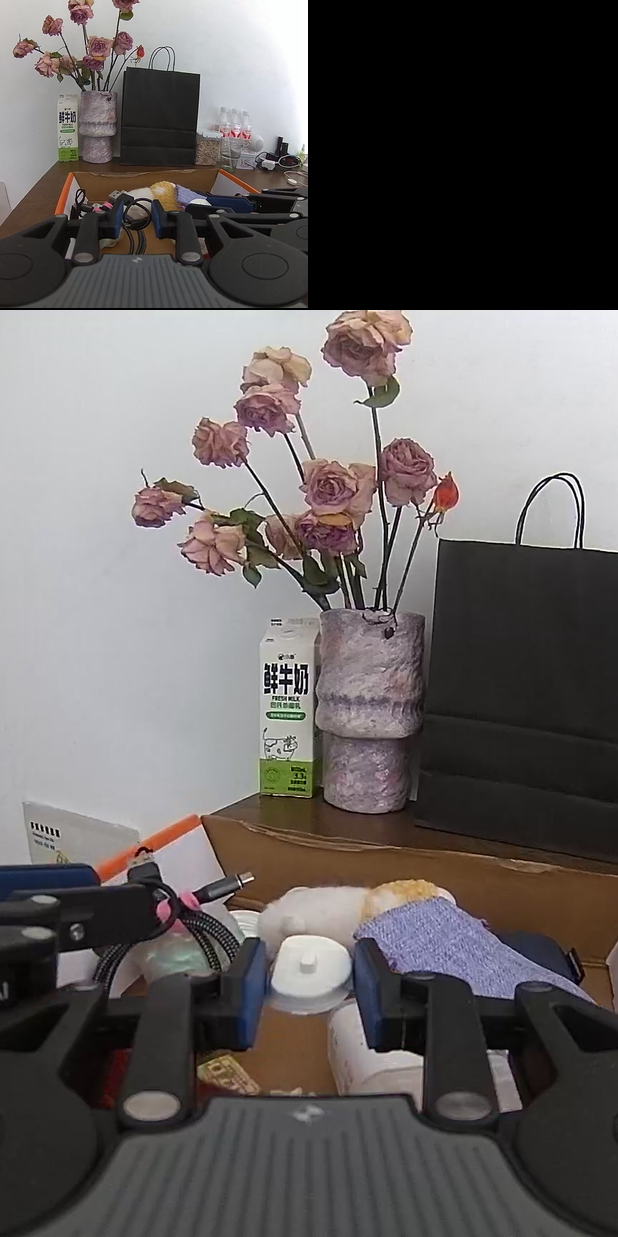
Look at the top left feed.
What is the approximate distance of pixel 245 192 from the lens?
0.326 meters

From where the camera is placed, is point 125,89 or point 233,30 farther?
point 233,30

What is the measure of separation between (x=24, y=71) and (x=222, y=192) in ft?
2.711

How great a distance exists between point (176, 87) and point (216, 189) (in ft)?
1.162

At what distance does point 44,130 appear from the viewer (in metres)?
0.638

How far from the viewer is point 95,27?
0.570 meters

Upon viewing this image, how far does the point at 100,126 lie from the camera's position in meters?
0.558

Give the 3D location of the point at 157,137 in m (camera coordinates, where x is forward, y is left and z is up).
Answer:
(0.607, -0.014, 0.053)

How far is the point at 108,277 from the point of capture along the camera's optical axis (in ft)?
0.153

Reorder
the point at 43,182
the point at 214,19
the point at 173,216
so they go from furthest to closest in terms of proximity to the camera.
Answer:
the point at 214,19 → the point at 43,182 → the point at 173,216

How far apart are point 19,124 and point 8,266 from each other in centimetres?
78.5

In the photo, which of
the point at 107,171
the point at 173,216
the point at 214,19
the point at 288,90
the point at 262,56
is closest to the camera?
the point at 173,216

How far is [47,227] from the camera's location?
3.02 inches

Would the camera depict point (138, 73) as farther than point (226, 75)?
No

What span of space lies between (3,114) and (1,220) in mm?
574

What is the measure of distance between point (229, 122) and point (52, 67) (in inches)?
26.64

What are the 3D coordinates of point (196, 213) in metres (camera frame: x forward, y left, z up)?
(0.159, -0.040, -0.054)

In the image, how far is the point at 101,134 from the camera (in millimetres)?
565

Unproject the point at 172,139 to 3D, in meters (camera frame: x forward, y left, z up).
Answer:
(0.615, -0.062, 0.049)

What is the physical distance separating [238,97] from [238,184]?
54.1cm

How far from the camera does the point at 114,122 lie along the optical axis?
59.2cm

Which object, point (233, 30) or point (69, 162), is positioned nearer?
point (69, 162)

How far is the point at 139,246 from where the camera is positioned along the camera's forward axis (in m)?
0.224
